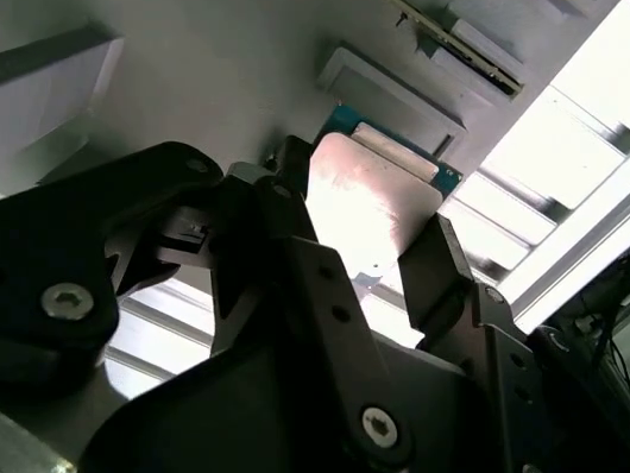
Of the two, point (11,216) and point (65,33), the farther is point (65,33).
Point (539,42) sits 16 centimetres from the camera.
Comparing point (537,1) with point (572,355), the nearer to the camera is point (572,355).
